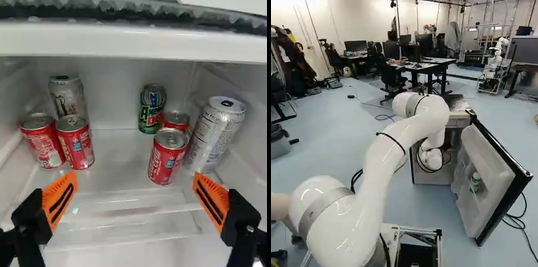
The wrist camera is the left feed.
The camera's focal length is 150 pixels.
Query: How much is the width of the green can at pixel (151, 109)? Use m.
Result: 0.060
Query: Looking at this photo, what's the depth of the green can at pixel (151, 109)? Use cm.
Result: 36.0
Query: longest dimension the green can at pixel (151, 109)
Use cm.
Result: 13.0
